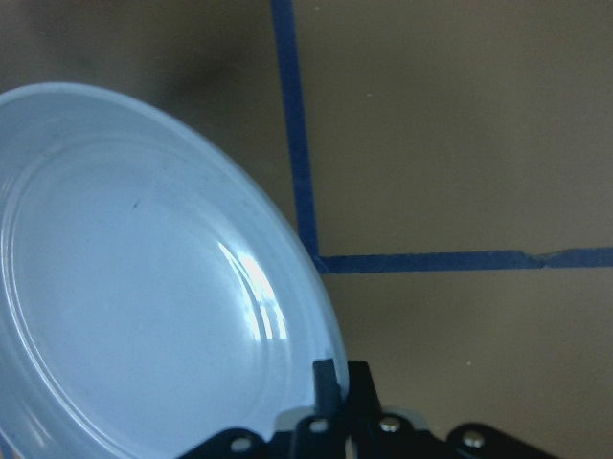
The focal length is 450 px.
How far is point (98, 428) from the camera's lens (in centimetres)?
21.3

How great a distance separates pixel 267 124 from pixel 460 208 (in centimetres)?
10.3

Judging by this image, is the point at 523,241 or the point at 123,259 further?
the point at 523,241

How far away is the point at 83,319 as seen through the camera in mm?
204

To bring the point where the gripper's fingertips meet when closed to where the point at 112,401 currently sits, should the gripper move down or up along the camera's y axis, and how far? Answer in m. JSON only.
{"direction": "down", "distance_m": 0.023}

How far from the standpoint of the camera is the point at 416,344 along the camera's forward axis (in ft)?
0.773

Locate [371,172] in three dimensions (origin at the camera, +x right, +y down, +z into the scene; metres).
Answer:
(0.031, -0.028, 0.218)

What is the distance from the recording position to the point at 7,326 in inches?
8.24

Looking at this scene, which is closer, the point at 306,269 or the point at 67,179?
the point at 306,269

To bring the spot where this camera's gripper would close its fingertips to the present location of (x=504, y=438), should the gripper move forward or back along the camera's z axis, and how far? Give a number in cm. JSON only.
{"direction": "back", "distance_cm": 5.4}

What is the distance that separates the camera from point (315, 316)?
0.160 meters

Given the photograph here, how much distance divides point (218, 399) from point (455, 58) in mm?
184

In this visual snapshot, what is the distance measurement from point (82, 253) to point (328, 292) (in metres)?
0.120

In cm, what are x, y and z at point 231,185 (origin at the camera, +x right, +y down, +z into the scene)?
(-2.9, -1.6, 16.8)

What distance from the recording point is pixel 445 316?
229 millimetres

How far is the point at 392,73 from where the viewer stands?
0.206 m

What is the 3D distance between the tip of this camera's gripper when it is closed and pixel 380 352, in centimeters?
8.5

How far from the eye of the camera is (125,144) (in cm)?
17.4

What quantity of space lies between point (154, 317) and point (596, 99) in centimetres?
21.5

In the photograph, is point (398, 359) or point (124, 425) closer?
point (124, 425)

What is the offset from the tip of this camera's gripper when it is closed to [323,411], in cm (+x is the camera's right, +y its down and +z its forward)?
(-0.8, -0.8, -3.8)

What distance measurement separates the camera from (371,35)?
0.670ft

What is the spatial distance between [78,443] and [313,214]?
0.159 m

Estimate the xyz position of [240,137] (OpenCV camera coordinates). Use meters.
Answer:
(-0.034, -0.047, 0.226)

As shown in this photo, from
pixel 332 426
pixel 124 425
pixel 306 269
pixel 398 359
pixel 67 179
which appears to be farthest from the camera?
pixel 398 359

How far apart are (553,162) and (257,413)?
0.568 ft

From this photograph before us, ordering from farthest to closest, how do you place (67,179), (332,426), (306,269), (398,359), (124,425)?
(398,359)
(124,425)
(67,179)
(306,269)
(332,426)
